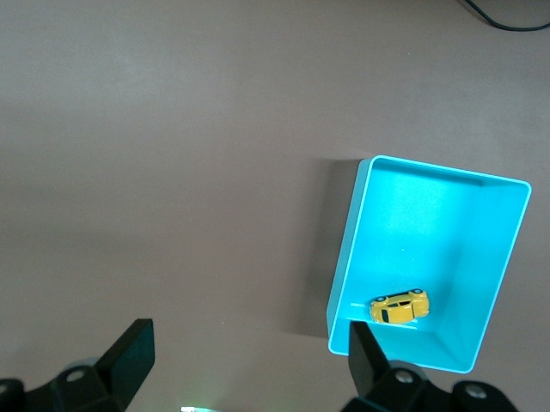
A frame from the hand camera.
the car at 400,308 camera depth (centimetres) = 58.5
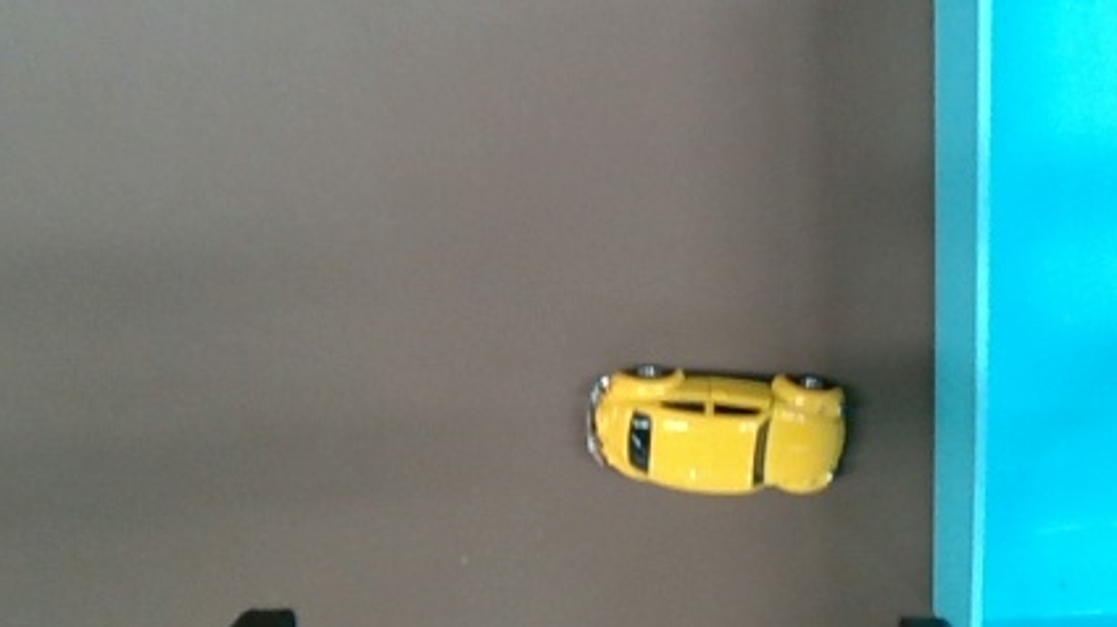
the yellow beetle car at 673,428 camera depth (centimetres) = 41.0
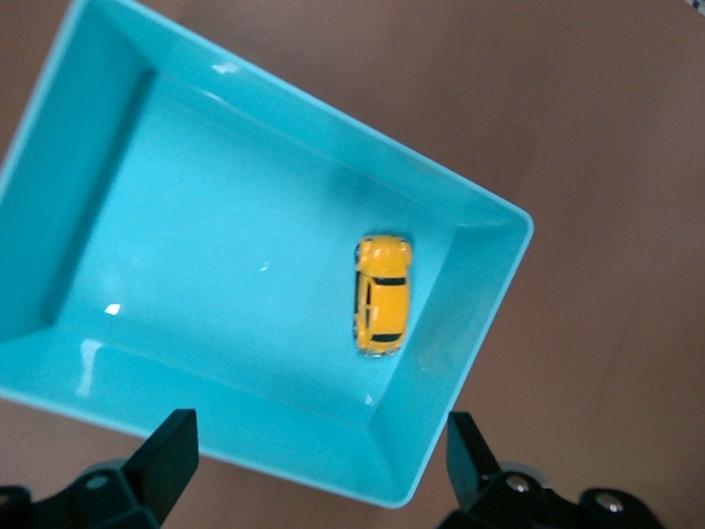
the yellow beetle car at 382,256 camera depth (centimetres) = 36.6
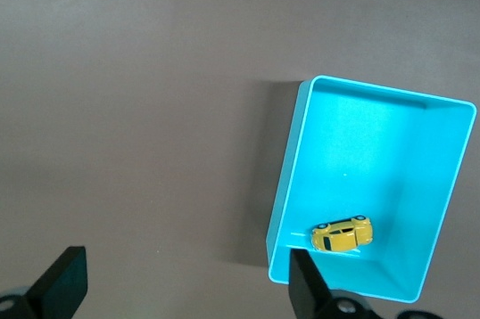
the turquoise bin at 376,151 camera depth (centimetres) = 59.4
